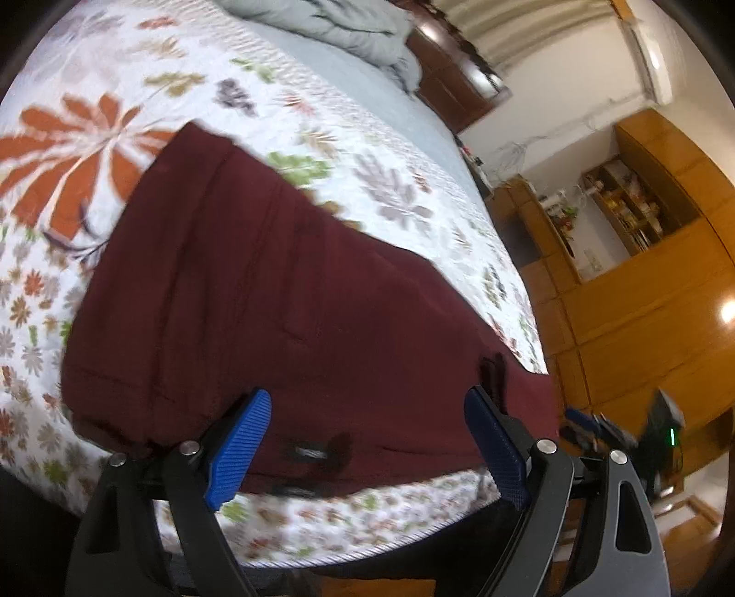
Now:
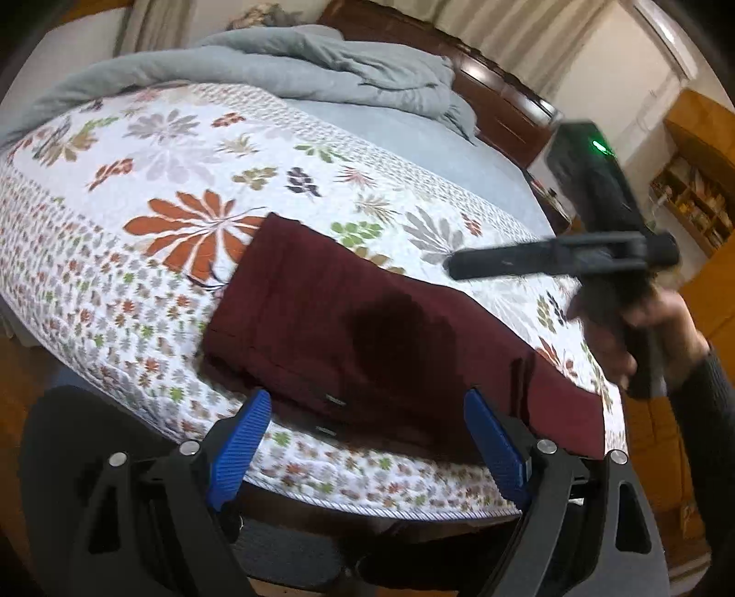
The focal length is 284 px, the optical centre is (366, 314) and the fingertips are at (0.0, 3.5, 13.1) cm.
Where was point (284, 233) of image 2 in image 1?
[207, 155]
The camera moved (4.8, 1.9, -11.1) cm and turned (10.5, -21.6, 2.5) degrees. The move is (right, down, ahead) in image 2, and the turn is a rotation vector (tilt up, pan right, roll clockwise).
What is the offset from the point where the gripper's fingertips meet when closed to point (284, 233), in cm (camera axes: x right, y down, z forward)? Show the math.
Match in image 1: (207, 155)
Lens distortion: too large to triangulate
Depth by eye ≈ 30.2 cm
Right of the camera ≈ -9.3 cm
Down from the camera ≈ -9.1 cm
Offset = (right, down, depth) − fingertips = (-9.3, -9.1, 30.2) − (0.0, 3.5, 13.1) = (-9.3, -12.6, 17.1) cm
Between the fingers? no
